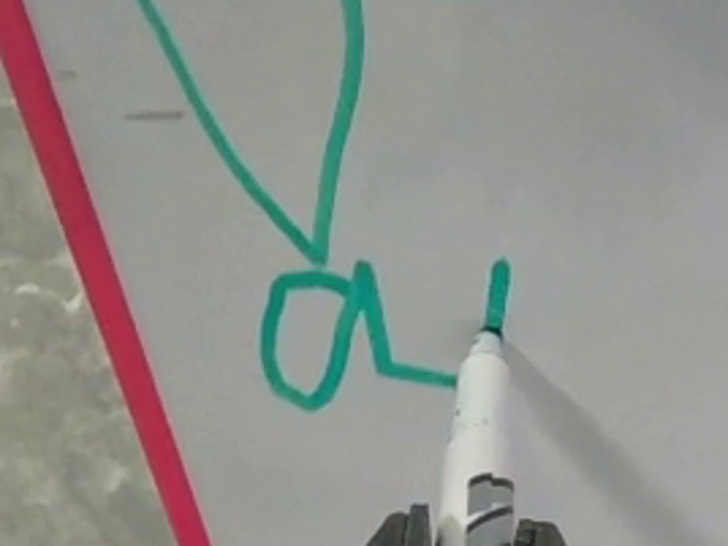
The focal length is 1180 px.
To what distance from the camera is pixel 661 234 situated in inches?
6.90

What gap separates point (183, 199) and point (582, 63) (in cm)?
6.5

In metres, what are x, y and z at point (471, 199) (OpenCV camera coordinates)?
(0.017, -0.011, 0.179)

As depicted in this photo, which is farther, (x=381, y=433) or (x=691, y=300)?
(x=381, y=433)

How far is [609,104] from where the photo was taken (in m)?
0.168

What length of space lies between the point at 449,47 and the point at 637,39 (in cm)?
2.6

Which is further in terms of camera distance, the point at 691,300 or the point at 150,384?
the point at 150,384

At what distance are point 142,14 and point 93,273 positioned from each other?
4.5 cm

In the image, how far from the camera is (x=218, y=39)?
0.175 meters

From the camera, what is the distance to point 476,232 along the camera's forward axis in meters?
0.181

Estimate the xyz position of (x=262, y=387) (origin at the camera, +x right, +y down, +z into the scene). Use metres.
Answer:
(-0.017, 0.020, 0.203)

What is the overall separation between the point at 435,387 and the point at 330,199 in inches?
1.44

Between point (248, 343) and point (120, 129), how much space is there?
0.130 feet

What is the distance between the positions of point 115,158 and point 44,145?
0.011m

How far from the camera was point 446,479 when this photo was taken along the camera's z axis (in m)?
0.152

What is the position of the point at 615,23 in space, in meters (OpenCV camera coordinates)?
(0.035, -0.034, 0.162)

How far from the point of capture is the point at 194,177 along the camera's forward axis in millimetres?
186

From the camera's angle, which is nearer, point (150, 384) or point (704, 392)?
point (704, 392)

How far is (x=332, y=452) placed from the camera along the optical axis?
0.207m

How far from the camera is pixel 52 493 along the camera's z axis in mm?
358

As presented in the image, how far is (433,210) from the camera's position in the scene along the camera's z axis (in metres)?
0.181
